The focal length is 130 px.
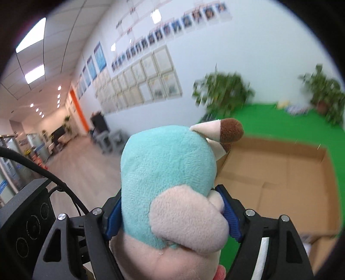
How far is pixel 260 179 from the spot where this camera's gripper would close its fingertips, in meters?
0.390

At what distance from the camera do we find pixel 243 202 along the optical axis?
0.333m

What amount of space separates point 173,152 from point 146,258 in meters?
0.073

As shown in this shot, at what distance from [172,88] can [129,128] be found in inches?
58.29

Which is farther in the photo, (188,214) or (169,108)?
(169,108)

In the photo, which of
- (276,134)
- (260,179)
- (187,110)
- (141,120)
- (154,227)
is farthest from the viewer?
(141,120)

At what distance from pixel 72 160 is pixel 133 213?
495.1 centimetres

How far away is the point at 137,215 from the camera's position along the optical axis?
0.070 m

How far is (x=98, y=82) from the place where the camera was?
7.829 feet

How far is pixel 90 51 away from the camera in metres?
1.874

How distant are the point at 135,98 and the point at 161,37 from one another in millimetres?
1088

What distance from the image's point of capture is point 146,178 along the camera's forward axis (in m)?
0.077

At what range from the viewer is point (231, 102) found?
0.884 meters

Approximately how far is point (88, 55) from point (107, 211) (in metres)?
3.562

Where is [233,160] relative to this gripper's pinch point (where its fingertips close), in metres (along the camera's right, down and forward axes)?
(0.242, 0.010, 0.372)

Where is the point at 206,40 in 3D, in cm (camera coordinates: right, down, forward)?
(29.8, -101.6, 89.5)

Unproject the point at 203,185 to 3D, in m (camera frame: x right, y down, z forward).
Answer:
(0.018, 0.023, 0.080)

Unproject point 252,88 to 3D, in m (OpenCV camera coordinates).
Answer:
(0.701, -0.538, 0.945)

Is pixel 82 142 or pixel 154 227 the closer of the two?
pixel 154 227

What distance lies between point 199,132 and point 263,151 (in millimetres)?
492

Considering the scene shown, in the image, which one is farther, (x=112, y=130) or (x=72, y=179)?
(x=112, y=130)

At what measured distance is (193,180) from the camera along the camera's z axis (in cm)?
7.8

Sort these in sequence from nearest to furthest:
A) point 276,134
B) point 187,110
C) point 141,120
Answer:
point 276,134, point 187,110, point 141,120

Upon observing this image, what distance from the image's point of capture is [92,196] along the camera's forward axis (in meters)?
1.743

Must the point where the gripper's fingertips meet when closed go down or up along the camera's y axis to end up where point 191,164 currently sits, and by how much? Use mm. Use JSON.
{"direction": "up", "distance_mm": 27}

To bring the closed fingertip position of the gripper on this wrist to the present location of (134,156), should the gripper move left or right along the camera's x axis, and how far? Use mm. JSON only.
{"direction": "left", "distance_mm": 29}

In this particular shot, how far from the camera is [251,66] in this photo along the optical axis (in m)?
0.821
